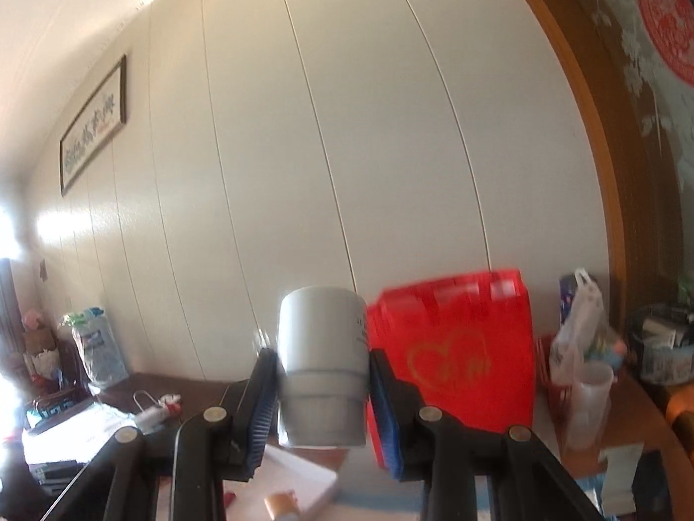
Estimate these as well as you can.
Question: Could you tell me whether the white bottle at [322, 366] would fit into a gap 1.8 cm wide? Reply YES or NO.
Answer: NO.

Question: Order the tray at [320, 478] and the tape roll at [281, 508] by distance to the camera: which is closest?
Answer: The tape roll.

